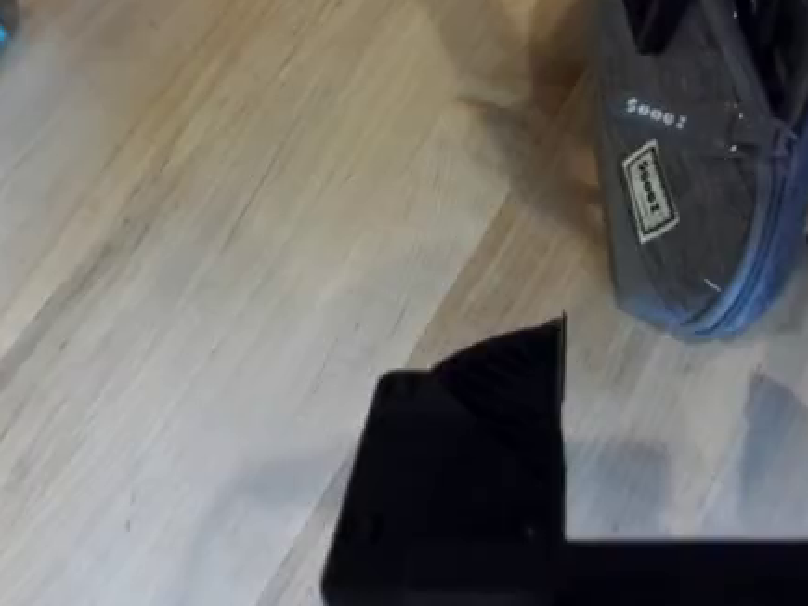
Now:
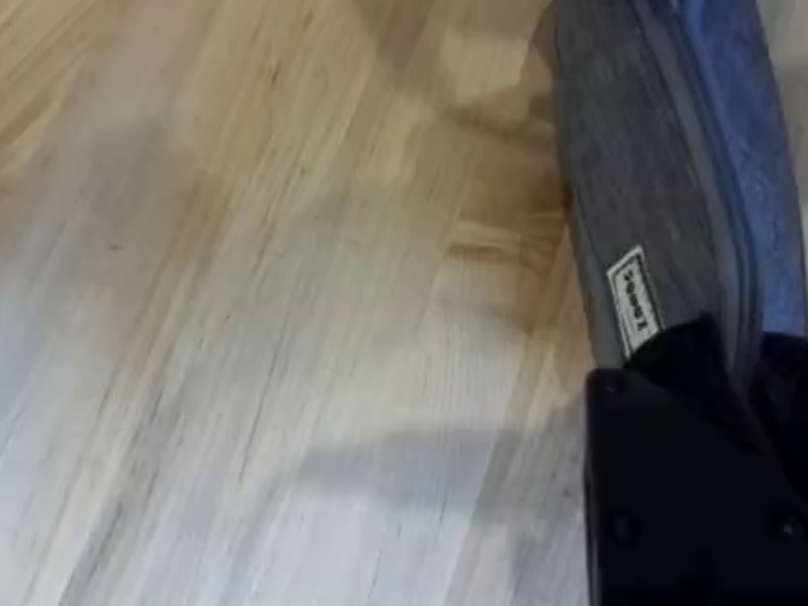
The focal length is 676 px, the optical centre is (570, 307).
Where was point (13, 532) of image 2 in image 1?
[6, 248]
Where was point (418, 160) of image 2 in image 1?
[445, 16]
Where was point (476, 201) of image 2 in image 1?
[491, 62]
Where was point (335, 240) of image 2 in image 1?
[354, 66]
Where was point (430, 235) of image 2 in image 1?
[441, 81]
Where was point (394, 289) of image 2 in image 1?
[399, 119]
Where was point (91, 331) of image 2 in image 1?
[116, 93]
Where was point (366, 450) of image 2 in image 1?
[343, 251]
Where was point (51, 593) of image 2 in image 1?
[28, 308]
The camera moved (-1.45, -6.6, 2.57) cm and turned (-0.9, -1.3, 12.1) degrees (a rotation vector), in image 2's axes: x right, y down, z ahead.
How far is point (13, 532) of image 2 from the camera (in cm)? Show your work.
In image 1: (6, 248)
Lens distortion: small
Without the rotation = (6, 248) rotated by (0.9, 1.3, -12.1) degrees = (30, 354)
Parallax in y = 354 - 532 = -178 px
Pixels from centre = 354 - 307 = 47 px
Depth = (focal length × move down - pixels from centre × move ahead) / parallax = (676 × (-6.6) - 47 × 2.57) / (-178) = (-4461.6 - 120.79) / (-178) = -4582.39 / (-178) = 25.7 cm
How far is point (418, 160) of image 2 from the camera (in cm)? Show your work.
In image 1: (445, 16)
Lens distortion: small
Without the rotation = (445, 16) rotated by (0.9, 1.3, -12.1) degrees = (401, 36)
Parallax in y = 36 - 160 = -124 px
Pixels from centre = 36 - 307 = -271 px
Depth = (focal length × move down - pixels from centre × move ahead) / parallax = (676 × (-6.6) - (-271) × 2.57) / (-124) = (-4461.6 - (-696.47)) / (-124) = -3765.13 / (-124) = 30.4 cm
